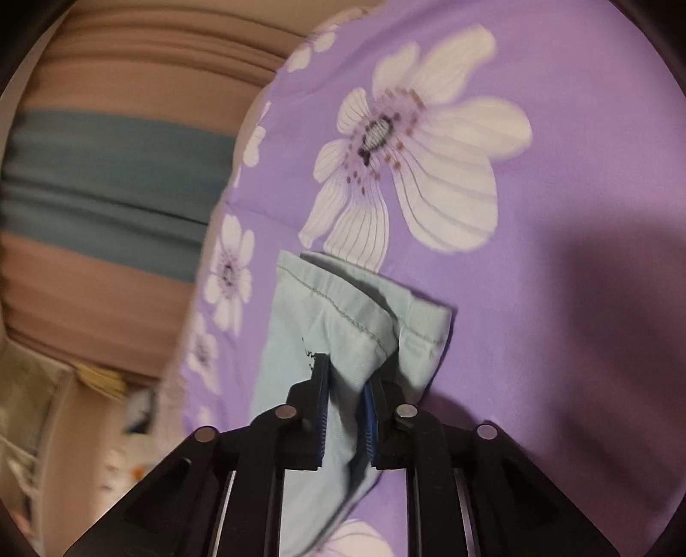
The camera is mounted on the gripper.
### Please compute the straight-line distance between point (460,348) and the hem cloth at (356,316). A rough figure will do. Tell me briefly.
About 48 mm.

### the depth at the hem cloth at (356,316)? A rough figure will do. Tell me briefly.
Close to 118 mm.

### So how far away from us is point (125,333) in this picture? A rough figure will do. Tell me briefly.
I'd estimate 1272 mm.

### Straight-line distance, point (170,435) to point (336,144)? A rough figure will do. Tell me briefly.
Looks like 1295 mm.

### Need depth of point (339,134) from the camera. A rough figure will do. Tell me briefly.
243 mm, roughly.

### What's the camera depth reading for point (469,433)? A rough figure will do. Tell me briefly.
It's about 69 mm away.

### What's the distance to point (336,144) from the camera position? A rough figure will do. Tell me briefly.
243 mm.

